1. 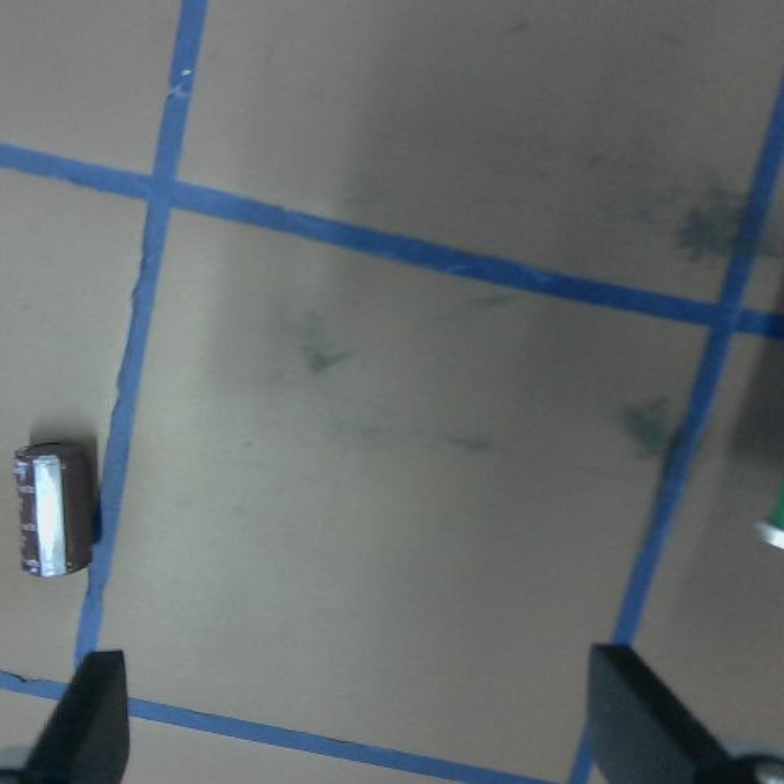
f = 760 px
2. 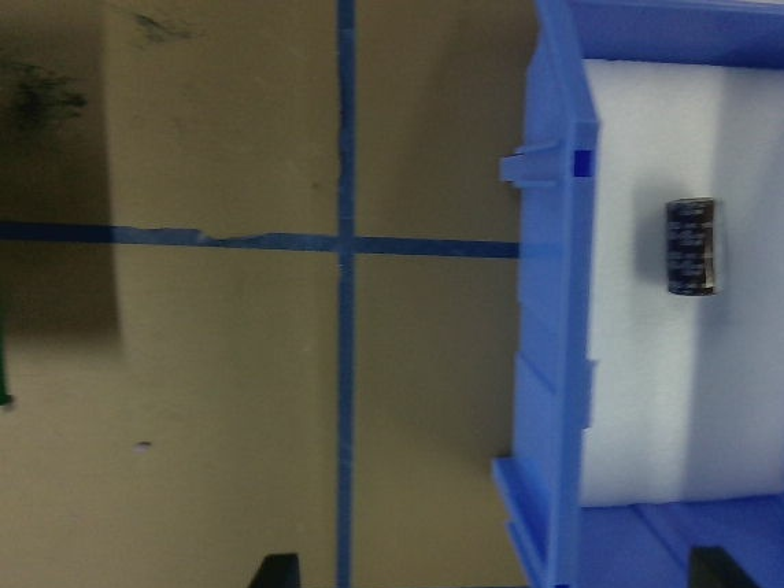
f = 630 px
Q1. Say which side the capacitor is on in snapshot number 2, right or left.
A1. right

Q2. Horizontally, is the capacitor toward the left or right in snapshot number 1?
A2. left

